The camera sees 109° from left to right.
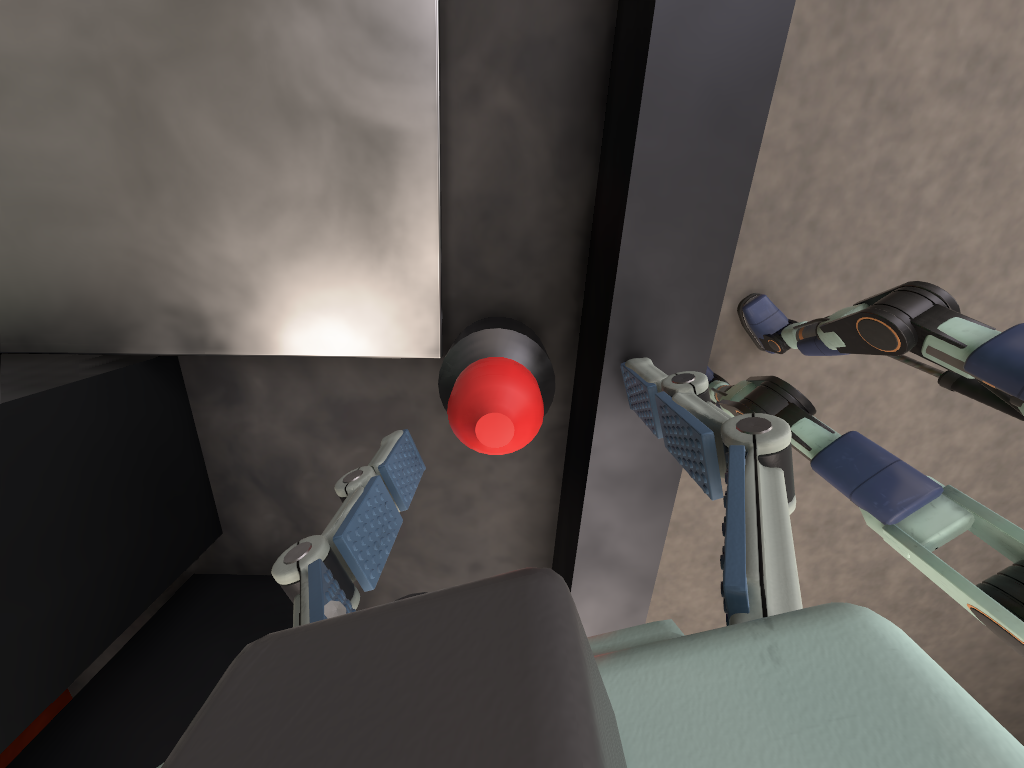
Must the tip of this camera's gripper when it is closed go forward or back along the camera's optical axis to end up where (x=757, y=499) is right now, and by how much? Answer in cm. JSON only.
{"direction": "back", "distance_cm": 9.3}

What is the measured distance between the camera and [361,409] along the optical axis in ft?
0.80

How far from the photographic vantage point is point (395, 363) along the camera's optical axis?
0.766 feet

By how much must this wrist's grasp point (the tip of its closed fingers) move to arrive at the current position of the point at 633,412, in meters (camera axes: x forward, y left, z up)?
(0.011, -0.057, 0.007)

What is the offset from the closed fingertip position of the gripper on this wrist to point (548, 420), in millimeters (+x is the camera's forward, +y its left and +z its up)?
(78, -22, -4)

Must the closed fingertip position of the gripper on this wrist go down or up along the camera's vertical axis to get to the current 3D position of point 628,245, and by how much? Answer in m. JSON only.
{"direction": "up", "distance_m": 0.080}

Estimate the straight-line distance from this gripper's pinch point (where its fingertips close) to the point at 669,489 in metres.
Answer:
0.09

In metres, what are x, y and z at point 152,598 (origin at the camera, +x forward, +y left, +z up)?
(0.219, 0.215, -0.128)

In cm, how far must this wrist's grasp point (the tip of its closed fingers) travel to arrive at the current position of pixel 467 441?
2.5

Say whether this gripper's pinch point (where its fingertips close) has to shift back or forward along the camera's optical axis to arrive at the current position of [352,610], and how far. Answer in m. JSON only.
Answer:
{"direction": "back", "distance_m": 0.059}

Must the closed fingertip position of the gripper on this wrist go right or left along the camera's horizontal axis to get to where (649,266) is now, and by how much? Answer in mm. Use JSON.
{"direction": "right", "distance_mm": 57}

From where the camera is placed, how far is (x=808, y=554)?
1.42m

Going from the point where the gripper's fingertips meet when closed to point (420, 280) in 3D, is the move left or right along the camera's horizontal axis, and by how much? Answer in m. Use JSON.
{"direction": "left", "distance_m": 0.055}

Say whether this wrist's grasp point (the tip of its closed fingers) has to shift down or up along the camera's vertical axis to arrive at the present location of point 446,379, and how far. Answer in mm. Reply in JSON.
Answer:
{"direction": "up", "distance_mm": 23}

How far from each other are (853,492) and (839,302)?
0.84 meters

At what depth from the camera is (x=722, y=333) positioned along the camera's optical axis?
1123 mm

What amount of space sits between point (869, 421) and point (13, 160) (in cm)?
179.9

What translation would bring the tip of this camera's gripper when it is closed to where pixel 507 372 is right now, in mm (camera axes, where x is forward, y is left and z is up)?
(-13, 5, 26)

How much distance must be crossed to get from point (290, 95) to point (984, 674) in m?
3.10

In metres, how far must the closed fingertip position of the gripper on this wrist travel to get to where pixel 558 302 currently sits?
0.09
